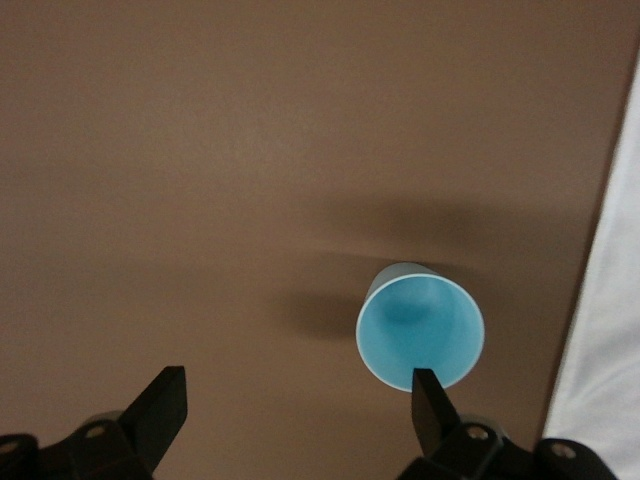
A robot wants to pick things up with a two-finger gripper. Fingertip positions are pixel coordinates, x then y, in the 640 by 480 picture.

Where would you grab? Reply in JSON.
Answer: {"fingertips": [[352, 341], [475, 294]]}

